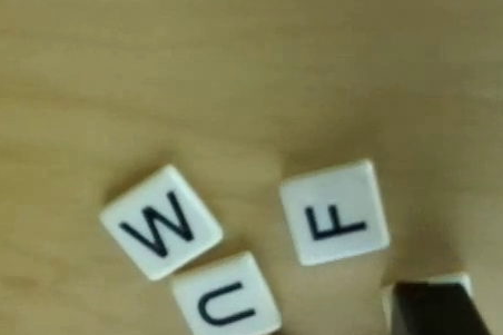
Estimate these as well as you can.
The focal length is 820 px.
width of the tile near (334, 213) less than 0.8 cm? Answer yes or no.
no

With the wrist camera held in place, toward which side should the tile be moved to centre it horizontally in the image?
left

